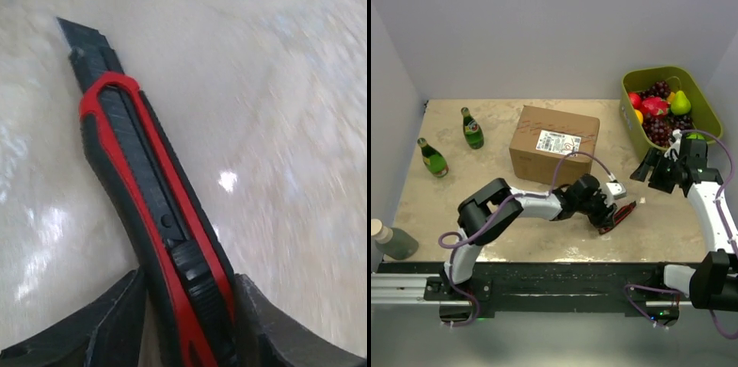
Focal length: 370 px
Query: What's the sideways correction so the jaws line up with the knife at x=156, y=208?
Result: left: 0.011 m
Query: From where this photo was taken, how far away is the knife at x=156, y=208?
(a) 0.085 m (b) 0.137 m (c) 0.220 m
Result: (b) 0.137 m
